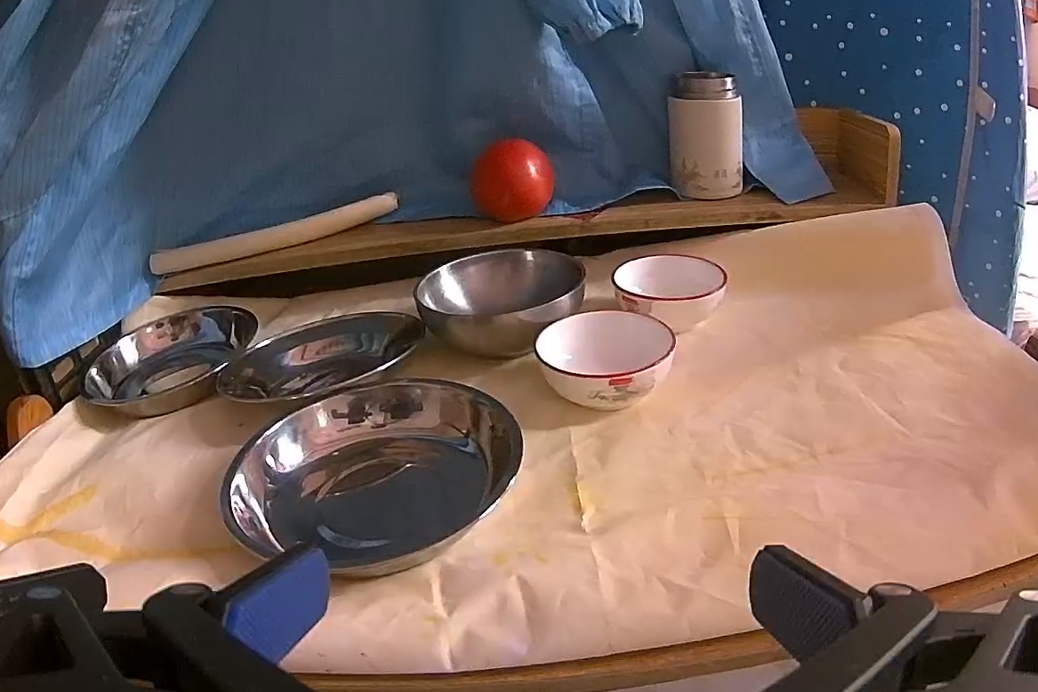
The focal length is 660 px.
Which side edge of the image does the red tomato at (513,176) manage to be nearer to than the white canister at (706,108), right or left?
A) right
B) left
B
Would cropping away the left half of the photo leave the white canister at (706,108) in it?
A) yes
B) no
A
